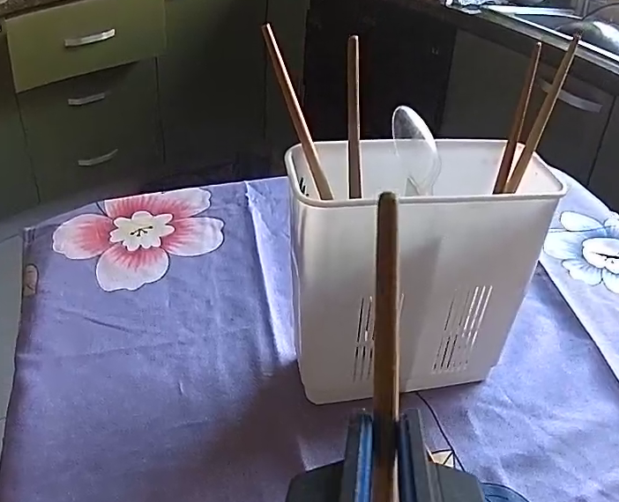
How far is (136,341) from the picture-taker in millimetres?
390

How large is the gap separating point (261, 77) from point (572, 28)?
3.762 ft

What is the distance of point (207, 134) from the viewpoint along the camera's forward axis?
1935 mm

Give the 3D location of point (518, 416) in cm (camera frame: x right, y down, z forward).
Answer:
(14.1, 11.2, 33.8)

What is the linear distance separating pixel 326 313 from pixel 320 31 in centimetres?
140.5

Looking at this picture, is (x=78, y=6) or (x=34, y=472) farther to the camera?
(x=78, y=6)

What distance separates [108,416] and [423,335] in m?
0.214

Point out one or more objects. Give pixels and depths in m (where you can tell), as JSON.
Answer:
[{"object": "white slotted plastic utensil holder", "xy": [421, 290], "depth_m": 0.291}, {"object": "brown wooden chopstick", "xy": [384, 335]}, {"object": "clear spoon", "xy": [418, 151]}, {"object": "purple floral-cloth table", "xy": [176, 350], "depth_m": 0.385}]

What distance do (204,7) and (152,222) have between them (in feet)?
4.488

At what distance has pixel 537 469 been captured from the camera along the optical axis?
0.989ft

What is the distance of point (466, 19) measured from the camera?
1035 mm

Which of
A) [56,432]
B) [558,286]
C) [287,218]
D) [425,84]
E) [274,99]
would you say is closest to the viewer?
[56,432]

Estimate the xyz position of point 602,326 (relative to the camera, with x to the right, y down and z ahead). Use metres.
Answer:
(0.247, 0.061, 0.408)

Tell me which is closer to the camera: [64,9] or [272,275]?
[272,275]

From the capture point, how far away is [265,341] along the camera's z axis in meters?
0.393

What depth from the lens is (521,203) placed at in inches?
10.25

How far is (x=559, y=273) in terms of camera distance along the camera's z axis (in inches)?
18.23

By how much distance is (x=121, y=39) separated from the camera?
1.466 meters
